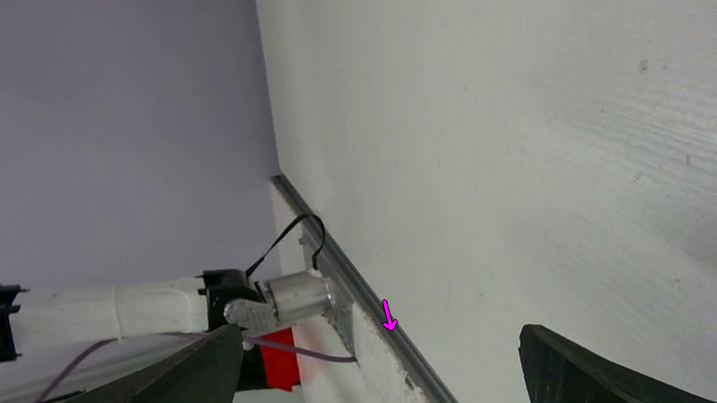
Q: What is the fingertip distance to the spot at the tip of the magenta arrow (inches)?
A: 12.9 inches
